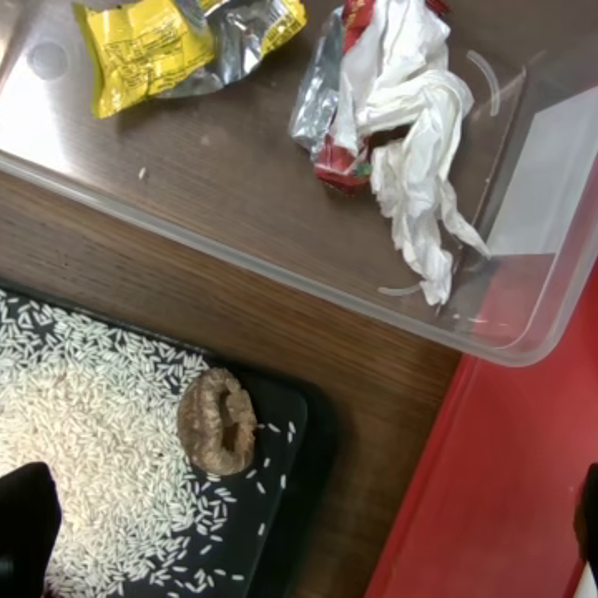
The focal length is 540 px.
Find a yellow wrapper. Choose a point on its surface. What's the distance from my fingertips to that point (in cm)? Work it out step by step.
Where the fingertips would meet: pixel (317, 491), depth ~ 9.5 cm
Yellow wrapper: pixel (150, 47), depth ~ 25.1 cm
Ahead = object depth - fingertip depth = 25.1 - 9.5 = 15.6 cm
Right of the fingertips ~ -8.0 cm
Down from the fingertips ~ -15.3 cm
Distance = sqrt(ahead**2 + right**2 + down**2) = sqrt(15.6**2 + (-8.0)**2 + (-15.3)**2) = 23.3 cm
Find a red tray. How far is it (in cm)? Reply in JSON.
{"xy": [545, 417], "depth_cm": 30.8}
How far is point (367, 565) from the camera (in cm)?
29.5
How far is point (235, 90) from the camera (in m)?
0.283
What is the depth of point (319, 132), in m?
0.265
